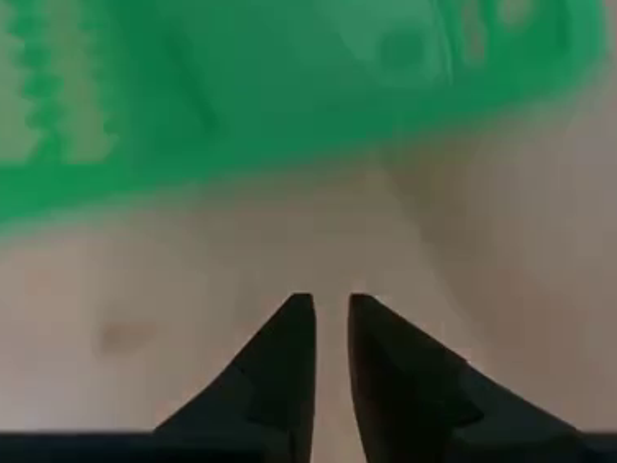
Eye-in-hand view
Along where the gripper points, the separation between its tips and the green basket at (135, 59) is 4.9 cm.
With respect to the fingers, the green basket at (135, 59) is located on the left.
